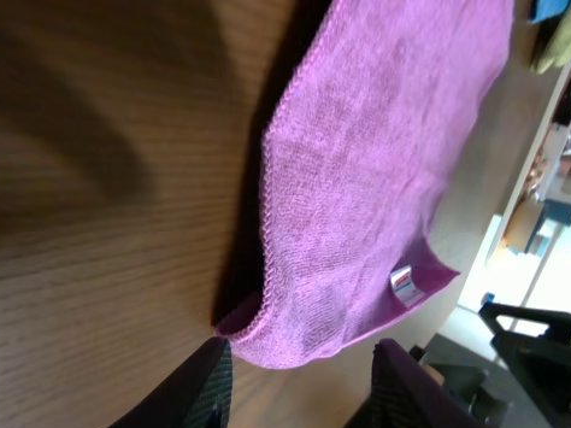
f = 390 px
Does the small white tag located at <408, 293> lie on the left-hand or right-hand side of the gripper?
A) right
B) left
A
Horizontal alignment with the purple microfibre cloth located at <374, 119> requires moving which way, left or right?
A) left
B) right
B
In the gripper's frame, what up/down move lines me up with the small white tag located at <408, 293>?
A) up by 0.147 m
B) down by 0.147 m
B
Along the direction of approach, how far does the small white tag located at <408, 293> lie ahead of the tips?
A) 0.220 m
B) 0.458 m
A
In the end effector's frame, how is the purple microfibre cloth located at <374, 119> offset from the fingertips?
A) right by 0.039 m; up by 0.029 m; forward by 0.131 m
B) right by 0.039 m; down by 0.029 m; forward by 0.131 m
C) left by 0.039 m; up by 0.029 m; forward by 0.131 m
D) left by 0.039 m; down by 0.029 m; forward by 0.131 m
A
